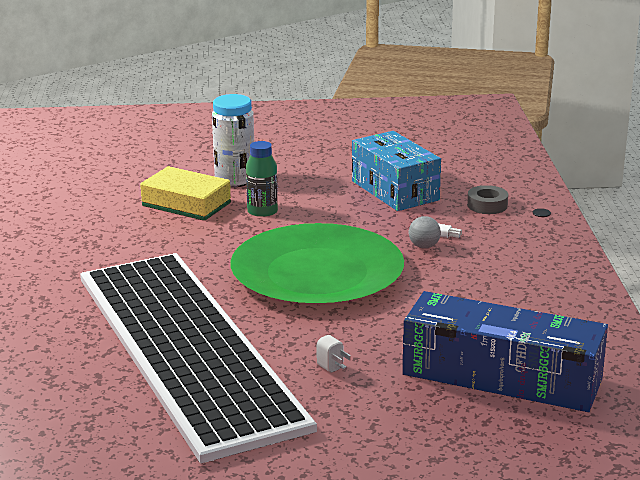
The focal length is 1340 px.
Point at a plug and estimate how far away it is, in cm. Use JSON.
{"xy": [331, 354], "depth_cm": 149.3}
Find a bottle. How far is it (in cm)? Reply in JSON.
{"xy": [261, 180], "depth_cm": 185.0}
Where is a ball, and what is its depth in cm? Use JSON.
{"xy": [424, 232], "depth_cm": 175.7}
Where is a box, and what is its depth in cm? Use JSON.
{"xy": [505, 350], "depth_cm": 143.8}
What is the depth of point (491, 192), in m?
1.910
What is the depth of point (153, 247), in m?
1.791
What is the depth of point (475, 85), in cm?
279.2
